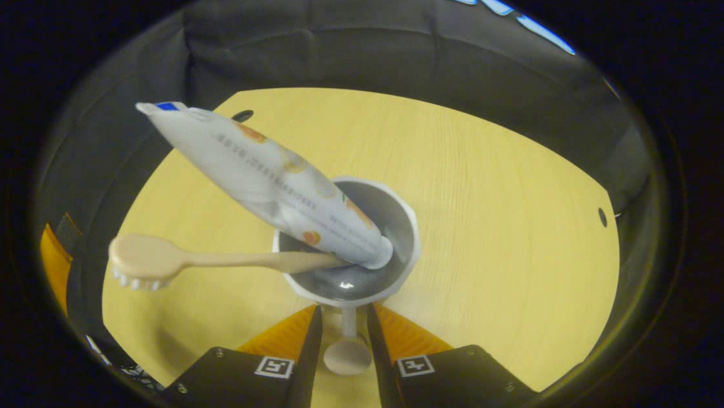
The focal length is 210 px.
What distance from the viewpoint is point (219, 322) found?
0.528 ft

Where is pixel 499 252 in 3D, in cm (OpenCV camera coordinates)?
(16.4, 5.9, 20.2)

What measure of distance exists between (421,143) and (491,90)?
1.023 feet

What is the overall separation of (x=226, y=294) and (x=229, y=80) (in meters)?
0.72

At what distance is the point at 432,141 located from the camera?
291 millimetres

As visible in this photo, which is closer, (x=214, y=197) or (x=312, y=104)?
(x=214, y=197)

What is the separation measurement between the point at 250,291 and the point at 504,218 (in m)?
0.32

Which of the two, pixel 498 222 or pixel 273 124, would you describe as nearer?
pixel 498 222

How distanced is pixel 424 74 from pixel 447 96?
0.08 metres

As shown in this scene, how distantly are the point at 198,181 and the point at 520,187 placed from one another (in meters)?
0.50

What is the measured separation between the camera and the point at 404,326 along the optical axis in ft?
0.34

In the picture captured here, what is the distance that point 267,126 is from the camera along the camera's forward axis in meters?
0.31

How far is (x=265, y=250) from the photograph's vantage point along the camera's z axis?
0.21m

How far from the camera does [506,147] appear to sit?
0.29m

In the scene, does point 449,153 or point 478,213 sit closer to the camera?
point 478,213

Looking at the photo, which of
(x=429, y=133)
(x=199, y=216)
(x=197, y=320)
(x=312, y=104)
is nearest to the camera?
(x=197, y=320)

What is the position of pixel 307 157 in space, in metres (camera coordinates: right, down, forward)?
(-0.073, -0.072, 0.273)

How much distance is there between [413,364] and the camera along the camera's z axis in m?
0.06

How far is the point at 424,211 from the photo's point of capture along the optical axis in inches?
9.08

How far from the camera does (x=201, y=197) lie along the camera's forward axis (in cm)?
24.4

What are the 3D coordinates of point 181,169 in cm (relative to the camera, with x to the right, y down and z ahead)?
(-33.2, -8.3, 27.6)

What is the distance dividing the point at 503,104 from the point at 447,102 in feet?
0.50

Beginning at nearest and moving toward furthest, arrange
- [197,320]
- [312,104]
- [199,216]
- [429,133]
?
1. [197,320]
2. [199,216]
3. [429,133]
4. [312,104]
